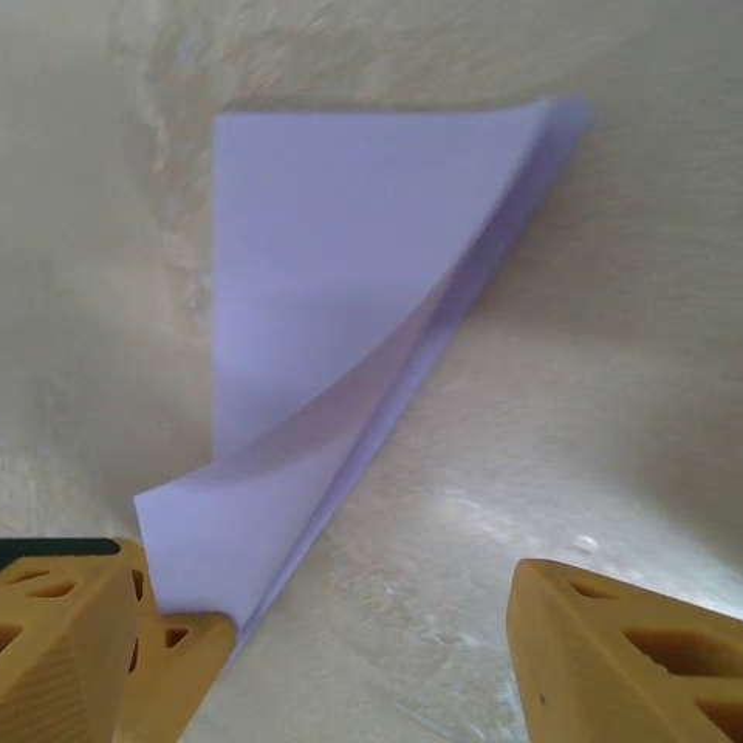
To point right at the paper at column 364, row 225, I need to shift 8 mm to the right and 41 mm up.
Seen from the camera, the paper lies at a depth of 130 mm.
